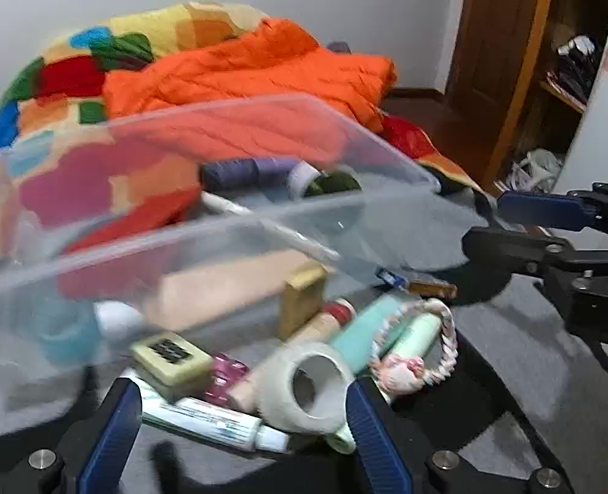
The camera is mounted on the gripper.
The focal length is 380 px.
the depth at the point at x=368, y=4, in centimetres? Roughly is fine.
174
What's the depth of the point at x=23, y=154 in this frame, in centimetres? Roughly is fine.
21
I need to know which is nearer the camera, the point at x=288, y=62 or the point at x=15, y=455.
point at x=15, y=455
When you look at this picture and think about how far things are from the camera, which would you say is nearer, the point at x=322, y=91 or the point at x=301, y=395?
point at x=301, y=395
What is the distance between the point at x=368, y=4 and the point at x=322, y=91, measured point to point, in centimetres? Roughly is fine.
166
